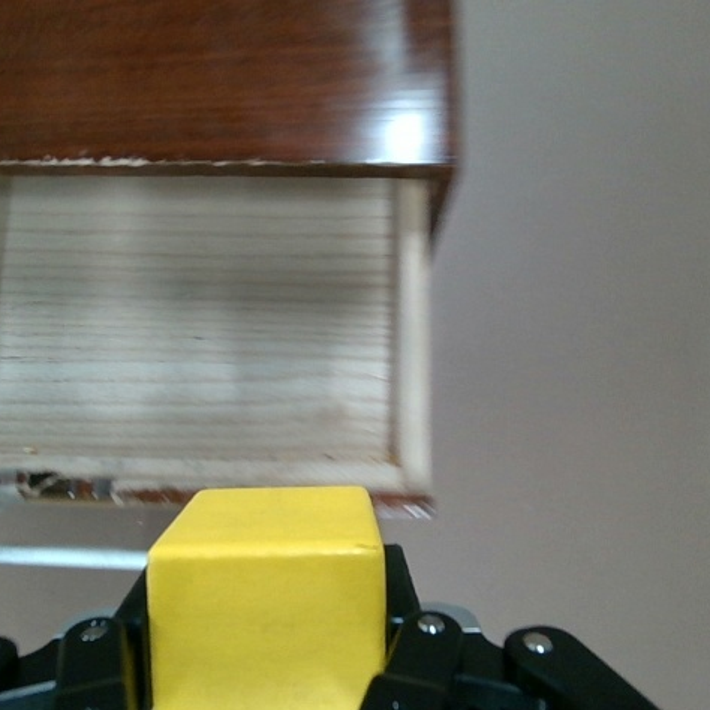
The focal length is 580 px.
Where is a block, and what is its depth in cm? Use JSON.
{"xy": [268, 583], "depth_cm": 12.0}
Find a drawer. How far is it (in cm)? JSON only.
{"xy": [125, 340], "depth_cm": 32.5}
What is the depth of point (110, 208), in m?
0.34
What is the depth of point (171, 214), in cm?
33.8
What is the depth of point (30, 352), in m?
0.33
